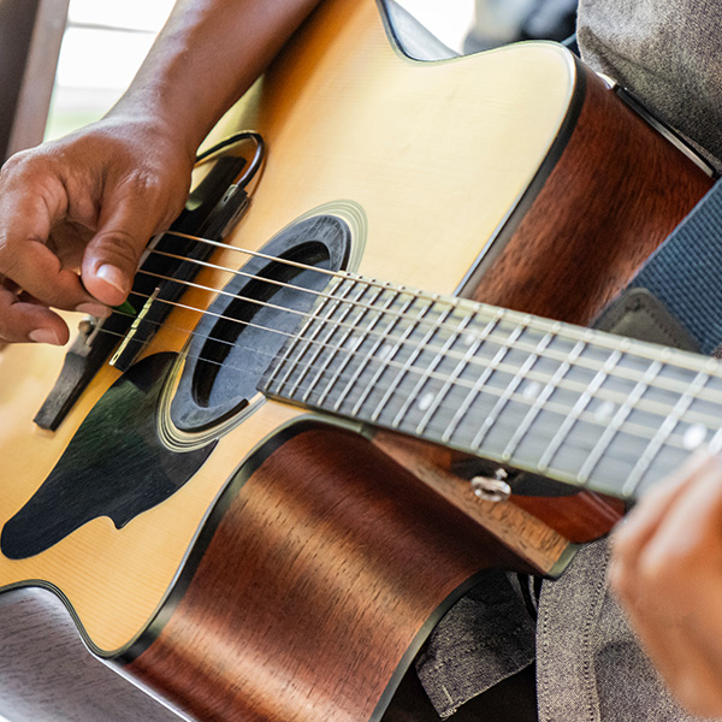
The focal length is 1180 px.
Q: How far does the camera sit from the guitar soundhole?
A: ~18.2 in.
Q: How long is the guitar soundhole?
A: ~4.0 in.
